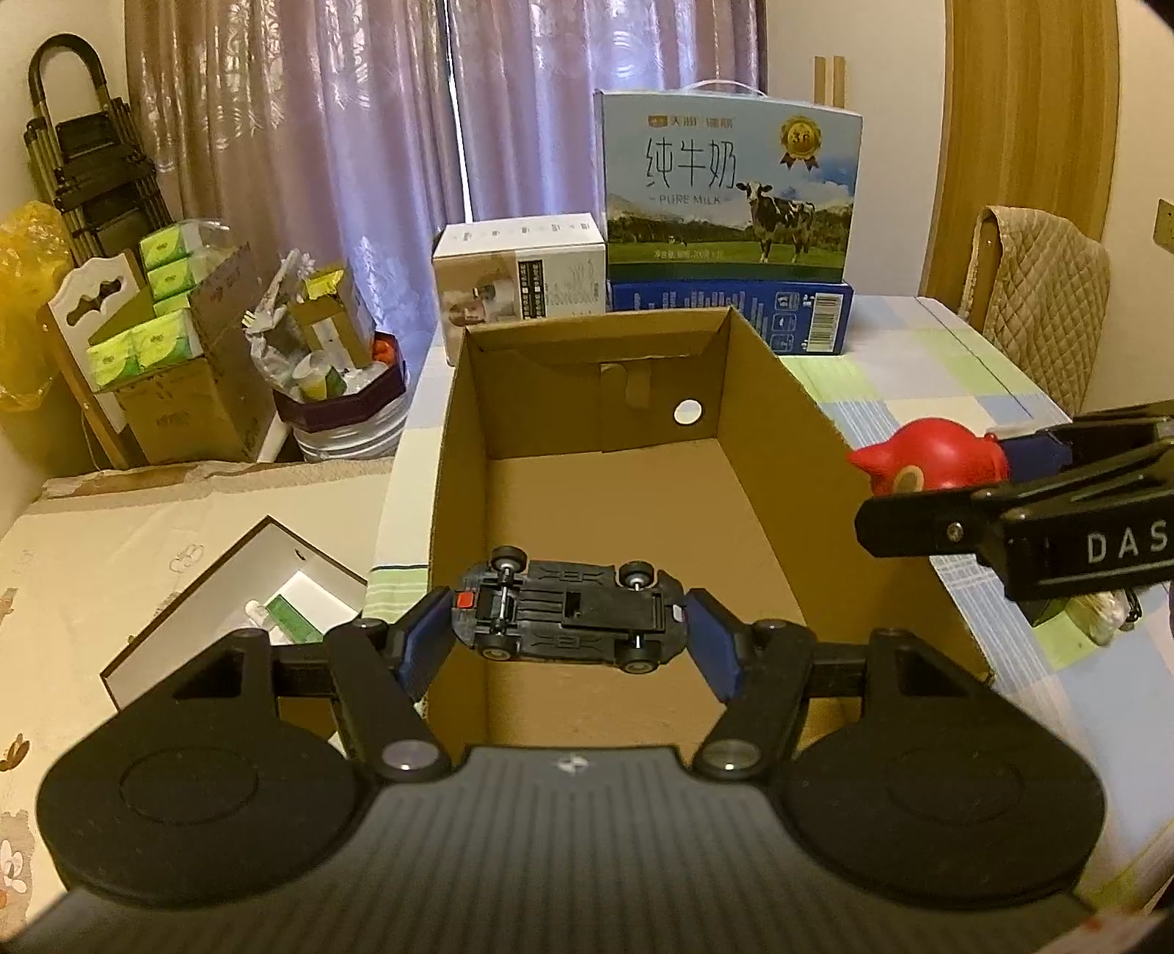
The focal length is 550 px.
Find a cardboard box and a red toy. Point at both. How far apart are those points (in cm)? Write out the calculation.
Cardboard box: at (540, 266), depth ≈ 54.2 cm
Red toy: at (931, 452), depth ≈ 14.7 cm
Gap in the image plane ≈ 24.9 cm
Depth gap = 54.2 − 14.7 = 39.5 cm
Distance = √(gap in the image plane² + depth gap²) = √(24.9² + 39.5²) = 46.7 cm
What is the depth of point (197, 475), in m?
0.92
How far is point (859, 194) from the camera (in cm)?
88.5
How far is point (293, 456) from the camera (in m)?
1.12
